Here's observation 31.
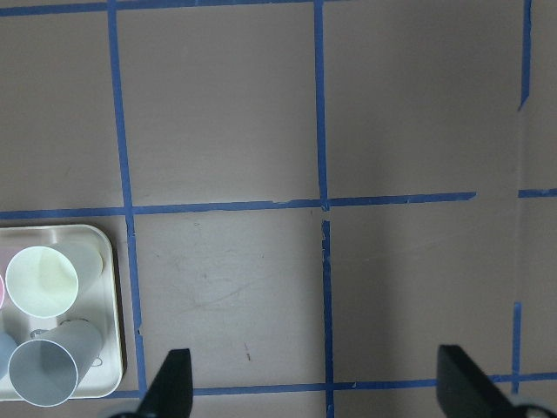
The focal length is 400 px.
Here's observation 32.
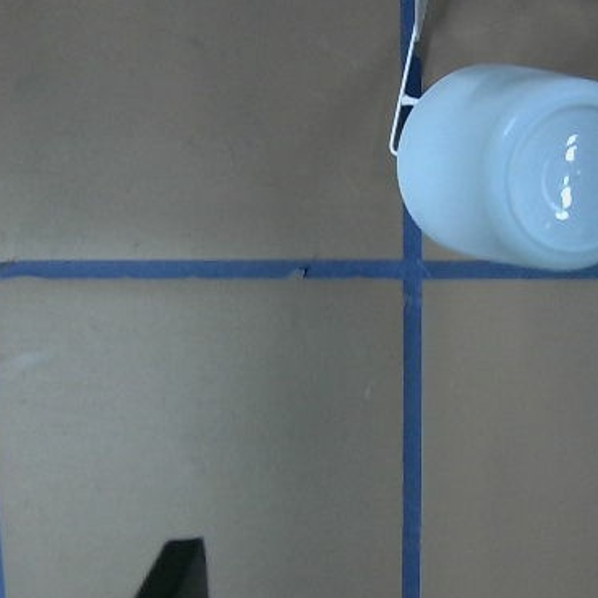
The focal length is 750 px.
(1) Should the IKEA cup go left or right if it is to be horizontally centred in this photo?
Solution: Left.
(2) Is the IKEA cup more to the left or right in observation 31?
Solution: Left.
